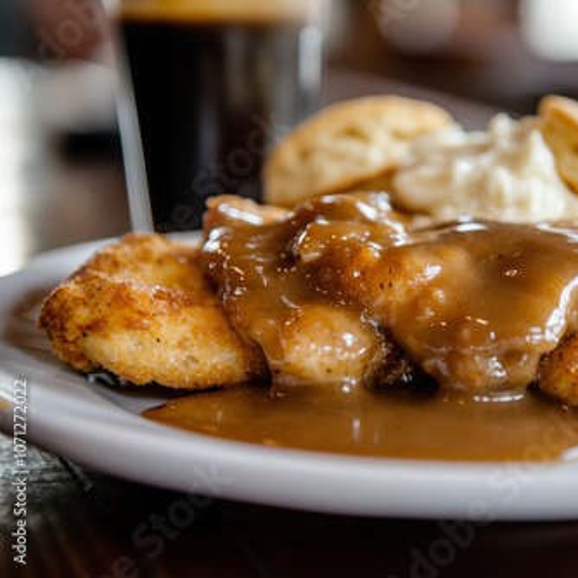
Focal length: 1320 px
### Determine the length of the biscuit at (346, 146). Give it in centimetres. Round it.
6

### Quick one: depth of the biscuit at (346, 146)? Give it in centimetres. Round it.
42

